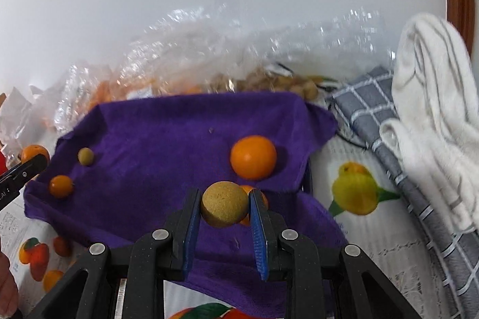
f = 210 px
To group a napkin with the green fruit at (x=86, y=155), which side of the photo, left or right, should it be placed on?
left
Adding atmospheric haze in post, where far objects fade toward gray, which of the tan round fruit at (x=224, y=208) or the green fruit at (x=86, y=155) would keep more of its original color?
the tan round fruit
Which direction, right or left from the camera's perspective, does the green fruit at (x=86, y=155) travel if someone pushes it directly toward the orange at (x=252, y=157)?
right
Suppose a radar at the camera lens pinged once. Would the echo off the green fruit at (x=86, y=155) arrive before the echo off the tan round fruit at (x=224, y=208)?
no
